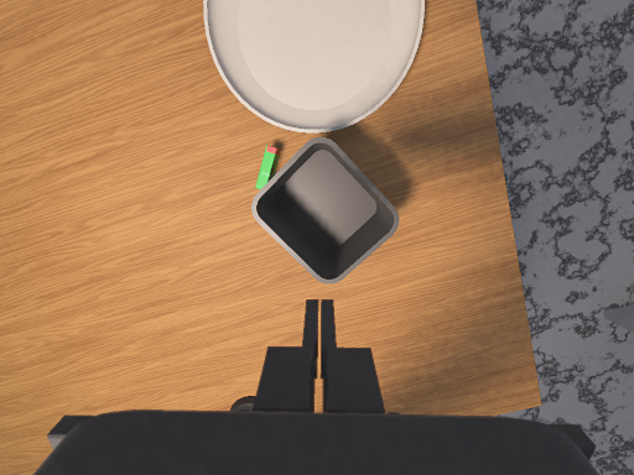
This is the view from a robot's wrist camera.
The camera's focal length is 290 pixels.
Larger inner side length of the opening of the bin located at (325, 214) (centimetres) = 12.5
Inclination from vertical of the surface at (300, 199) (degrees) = 90
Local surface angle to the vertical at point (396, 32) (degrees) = 66
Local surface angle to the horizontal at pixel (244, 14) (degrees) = 1
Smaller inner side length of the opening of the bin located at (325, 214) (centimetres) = 10.9
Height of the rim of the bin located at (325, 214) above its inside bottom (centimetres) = 11.4
